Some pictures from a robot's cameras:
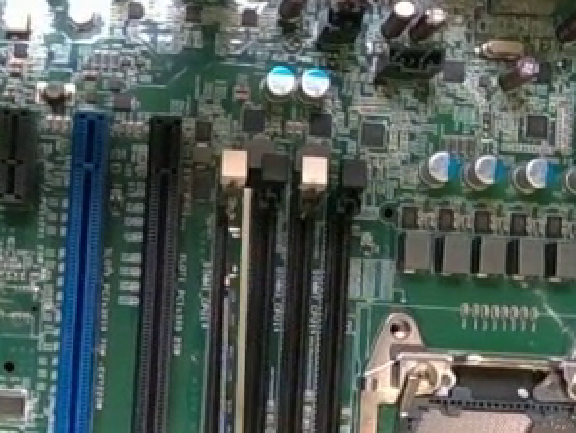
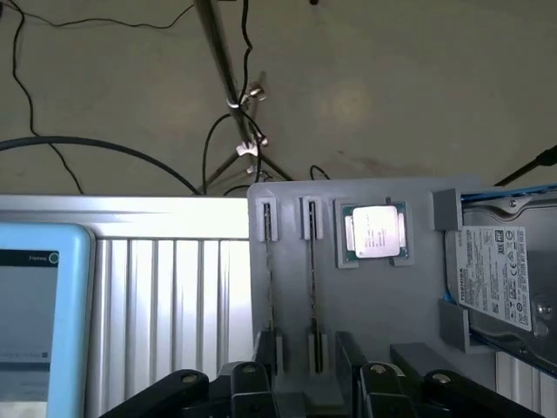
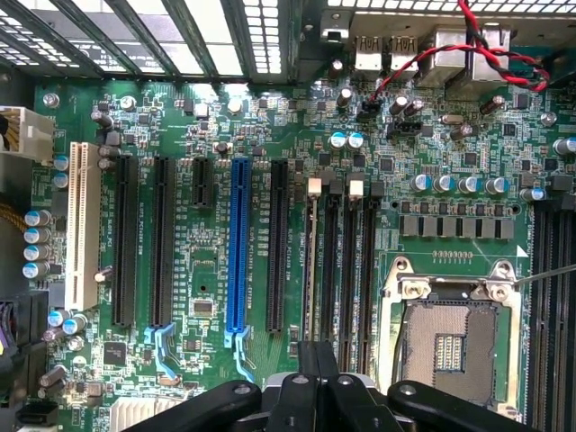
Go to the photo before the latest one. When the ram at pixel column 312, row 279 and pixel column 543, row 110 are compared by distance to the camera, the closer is the ram at pixel column 312, row 279.
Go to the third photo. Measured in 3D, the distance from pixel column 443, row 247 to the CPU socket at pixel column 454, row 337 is 0.050 meters.
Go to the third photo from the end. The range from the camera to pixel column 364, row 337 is 0.215 meters.
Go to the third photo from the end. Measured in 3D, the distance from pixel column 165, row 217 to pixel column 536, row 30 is 0.118 meters.
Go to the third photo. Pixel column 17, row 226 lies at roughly 0.187 meters from the camera.
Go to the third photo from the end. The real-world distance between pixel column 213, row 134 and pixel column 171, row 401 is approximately 0.075 meters.
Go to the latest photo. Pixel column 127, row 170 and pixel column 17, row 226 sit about 0.068 meters from each other.
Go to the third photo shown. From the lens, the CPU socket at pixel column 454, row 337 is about 0.193 meters away.
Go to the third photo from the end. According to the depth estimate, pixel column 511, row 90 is 0.230 meters from the camera.
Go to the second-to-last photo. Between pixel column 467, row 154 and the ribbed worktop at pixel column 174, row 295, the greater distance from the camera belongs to pixel column 467, row 154.
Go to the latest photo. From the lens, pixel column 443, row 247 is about 0.193 meters away.
